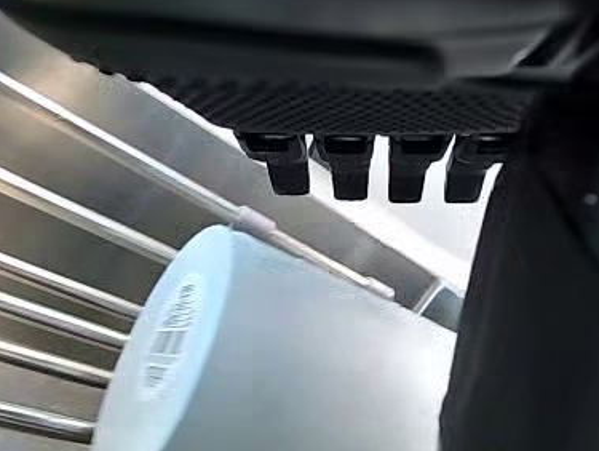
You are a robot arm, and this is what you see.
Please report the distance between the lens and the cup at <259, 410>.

Roughly 10.0 centimeters.

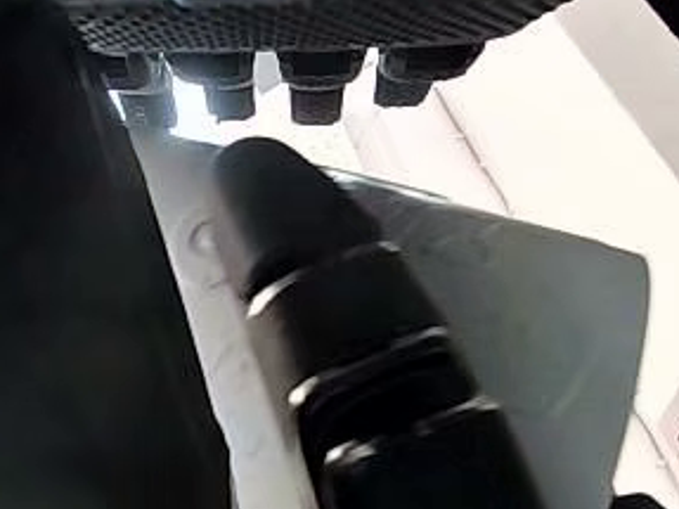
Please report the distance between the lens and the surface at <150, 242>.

Roughly 6.2 centimeters.

